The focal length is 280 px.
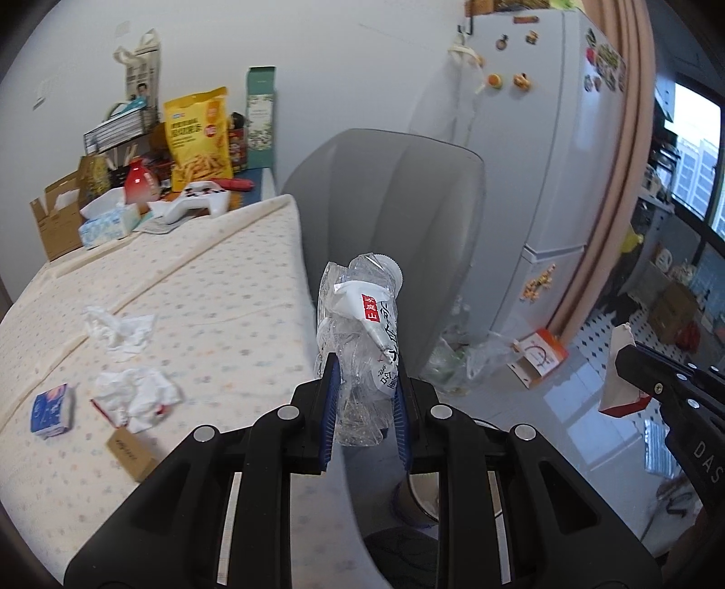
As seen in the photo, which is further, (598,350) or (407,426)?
(598,350)

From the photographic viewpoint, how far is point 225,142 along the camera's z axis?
25.70 inches

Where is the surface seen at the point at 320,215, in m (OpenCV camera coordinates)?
(-0.098, -0.174, 0.631)

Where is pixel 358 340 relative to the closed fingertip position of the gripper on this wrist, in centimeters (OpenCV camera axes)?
(-0.1, -1.6, -2.7)

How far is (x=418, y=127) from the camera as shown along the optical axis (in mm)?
959

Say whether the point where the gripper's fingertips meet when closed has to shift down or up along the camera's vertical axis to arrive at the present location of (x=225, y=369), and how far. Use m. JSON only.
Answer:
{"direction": "down", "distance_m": 0.039}

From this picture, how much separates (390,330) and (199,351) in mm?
229

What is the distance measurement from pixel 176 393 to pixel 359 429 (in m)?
0.18

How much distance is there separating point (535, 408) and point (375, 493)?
0.76m

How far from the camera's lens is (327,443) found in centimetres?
7.6

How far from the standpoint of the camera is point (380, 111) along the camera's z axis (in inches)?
35.56

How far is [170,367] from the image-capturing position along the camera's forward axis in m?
0.22

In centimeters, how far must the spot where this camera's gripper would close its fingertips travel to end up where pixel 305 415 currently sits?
5.4

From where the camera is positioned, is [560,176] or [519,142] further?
[519,142]

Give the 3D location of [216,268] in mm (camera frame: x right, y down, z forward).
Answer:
(-206, -30, 358)

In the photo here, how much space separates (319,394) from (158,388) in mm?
190

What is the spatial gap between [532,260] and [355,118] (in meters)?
0.81

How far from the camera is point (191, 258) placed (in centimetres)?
37.1

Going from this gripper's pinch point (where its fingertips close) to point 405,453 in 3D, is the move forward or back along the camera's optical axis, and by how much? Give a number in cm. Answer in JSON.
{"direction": "back", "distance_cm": 6.0}

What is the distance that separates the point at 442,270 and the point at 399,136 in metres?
0.34

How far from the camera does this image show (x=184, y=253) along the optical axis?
359 millimetres

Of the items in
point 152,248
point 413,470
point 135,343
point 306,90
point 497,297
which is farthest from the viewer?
point 497,297

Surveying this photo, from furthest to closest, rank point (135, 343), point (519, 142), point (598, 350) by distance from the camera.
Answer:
point (598, 350), point (519, 142), point (135, 343)

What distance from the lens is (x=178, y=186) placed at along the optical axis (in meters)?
0.65

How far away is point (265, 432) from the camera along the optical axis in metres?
0.07

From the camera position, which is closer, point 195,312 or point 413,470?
point 413,470

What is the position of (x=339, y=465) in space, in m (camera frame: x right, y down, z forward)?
(-0.018, 0.137, 0.186)
